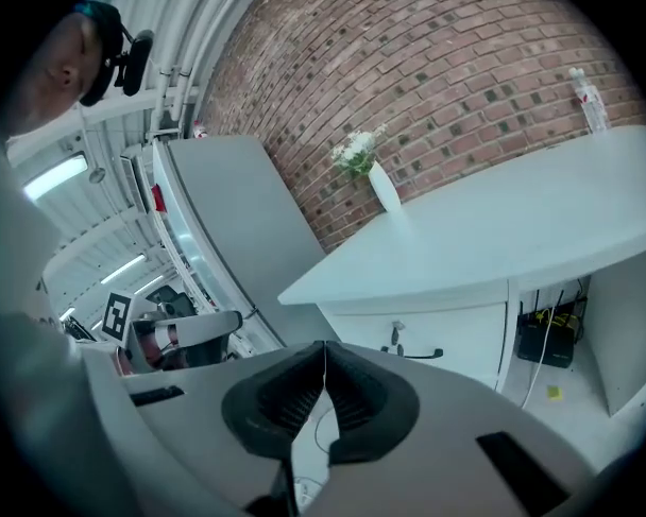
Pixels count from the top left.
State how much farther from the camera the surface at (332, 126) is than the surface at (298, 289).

12.4 inches.

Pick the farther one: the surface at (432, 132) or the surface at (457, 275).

The surface at (432, 132).

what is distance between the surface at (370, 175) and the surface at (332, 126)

12.4 inches.

